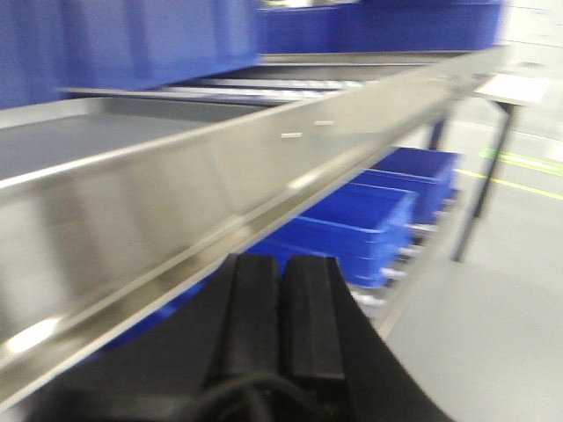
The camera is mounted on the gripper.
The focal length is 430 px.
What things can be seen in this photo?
A long conveyor-like structure, blue bins, dark support legs, a grey floor and a dark gripper are in view.

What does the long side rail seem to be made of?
Bare, silvery metal

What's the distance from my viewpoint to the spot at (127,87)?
54.4 cm.

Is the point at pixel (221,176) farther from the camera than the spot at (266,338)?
yes

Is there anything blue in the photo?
Yes, there are blue bins and blue panels.

